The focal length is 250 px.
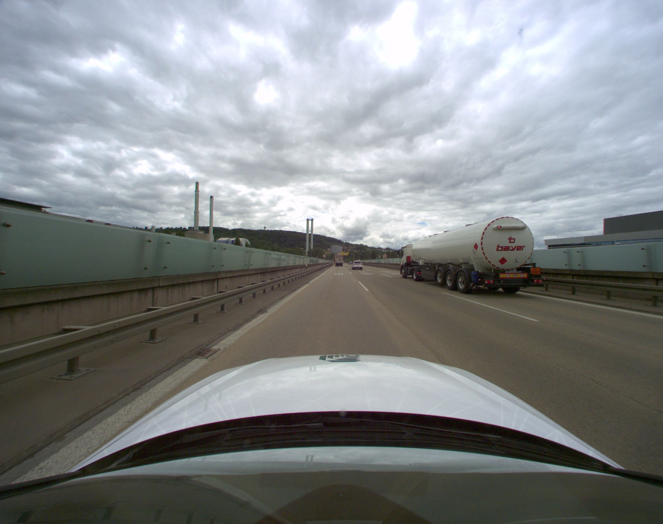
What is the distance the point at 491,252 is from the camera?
391 inches

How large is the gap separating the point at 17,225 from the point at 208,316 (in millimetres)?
3793

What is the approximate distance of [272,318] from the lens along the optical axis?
664 cm

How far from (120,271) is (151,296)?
3.04 feet

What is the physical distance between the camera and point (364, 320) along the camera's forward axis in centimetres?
647

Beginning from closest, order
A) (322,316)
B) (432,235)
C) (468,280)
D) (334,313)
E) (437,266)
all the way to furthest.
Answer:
(322,316)
(334,313)
(468,280)
(437,266)
(432,235)

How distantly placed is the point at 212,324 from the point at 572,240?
87.5 metres

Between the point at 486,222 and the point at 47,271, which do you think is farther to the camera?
the point at 486,222

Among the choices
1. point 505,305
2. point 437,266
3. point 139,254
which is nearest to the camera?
point 139,254

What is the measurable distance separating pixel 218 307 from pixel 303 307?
2.61m

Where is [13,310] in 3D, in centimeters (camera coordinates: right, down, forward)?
(-420, 64, 323)

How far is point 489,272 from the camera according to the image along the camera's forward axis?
34.5 feet

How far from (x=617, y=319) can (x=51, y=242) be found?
38.7ft

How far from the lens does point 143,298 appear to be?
5381 millimetres

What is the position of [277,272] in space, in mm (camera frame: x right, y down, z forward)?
(-4084, 800, 17214)

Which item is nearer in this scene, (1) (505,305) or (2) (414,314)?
(2) (414,314)

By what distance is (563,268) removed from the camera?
39.6 feet

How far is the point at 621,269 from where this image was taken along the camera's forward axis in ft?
31.5

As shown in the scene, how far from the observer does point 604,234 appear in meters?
57.5

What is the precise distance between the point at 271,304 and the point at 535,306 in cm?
888

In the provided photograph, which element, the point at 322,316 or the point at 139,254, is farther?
the point at 322,316

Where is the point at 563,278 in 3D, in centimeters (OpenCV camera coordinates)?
(1106, 85, 1205)

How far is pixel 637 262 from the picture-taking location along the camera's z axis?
905 cm
